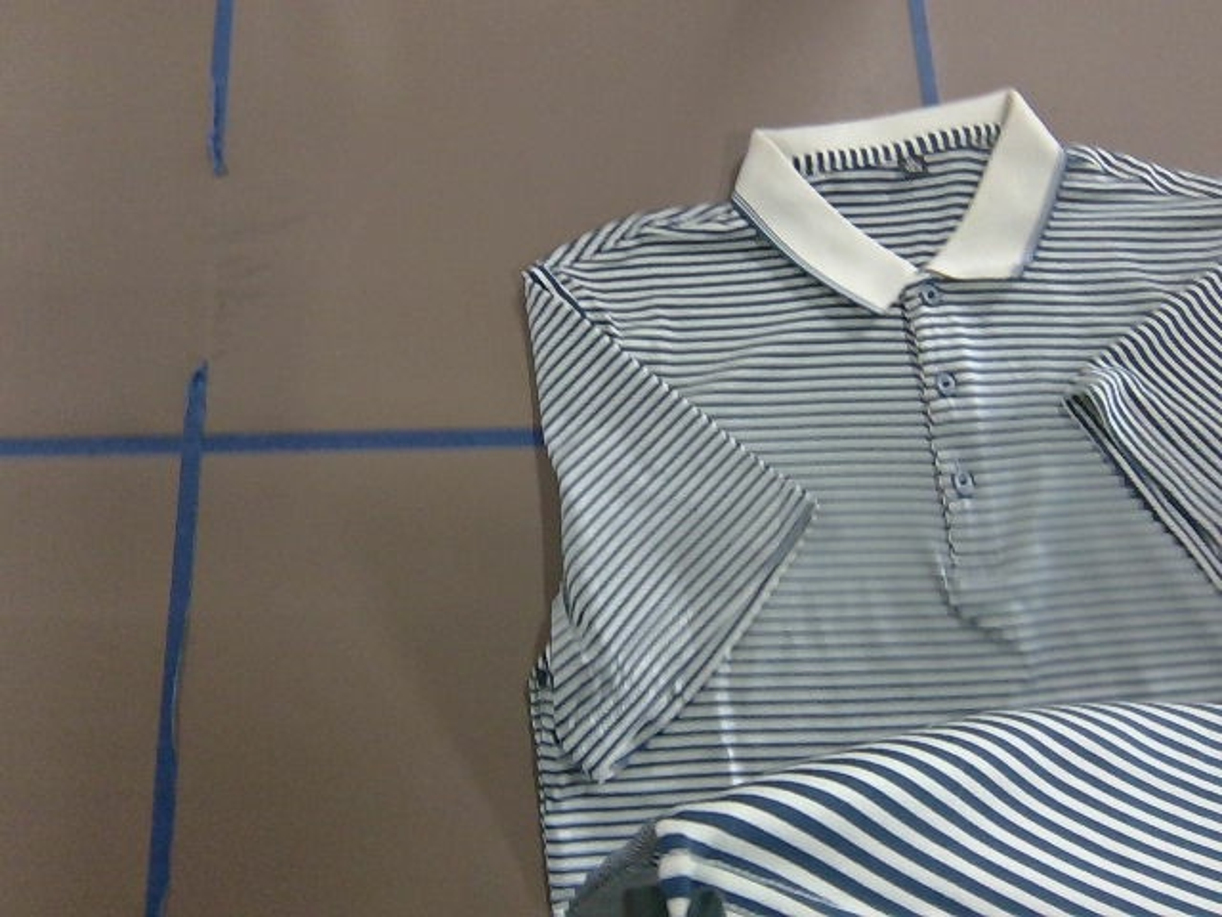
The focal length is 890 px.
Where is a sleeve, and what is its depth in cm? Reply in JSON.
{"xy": [680, 530], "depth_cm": 43.8}
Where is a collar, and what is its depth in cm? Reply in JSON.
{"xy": [995, 237], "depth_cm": 48.7}
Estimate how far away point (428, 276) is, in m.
0.468
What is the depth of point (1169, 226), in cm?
49.5
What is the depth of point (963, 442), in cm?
45.1
